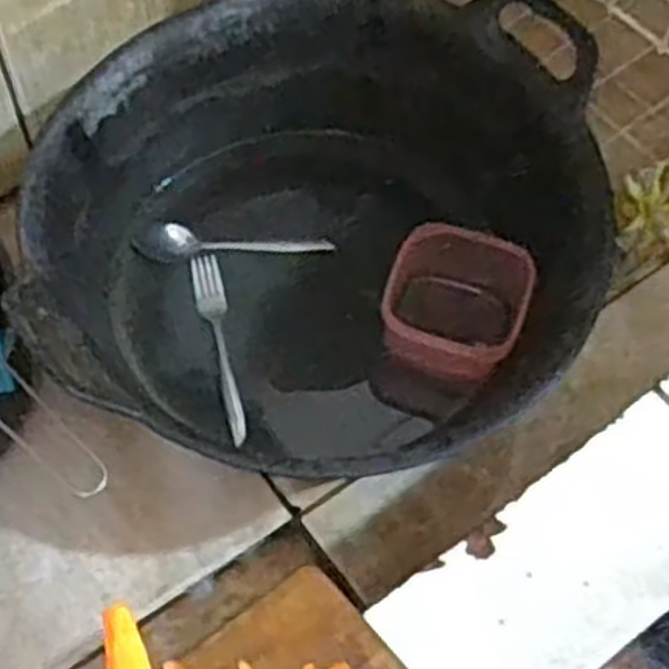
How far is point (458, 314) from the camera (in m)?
0.725
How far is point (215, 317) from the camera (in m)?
0.807
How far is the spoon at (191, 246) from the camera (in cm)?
85.5
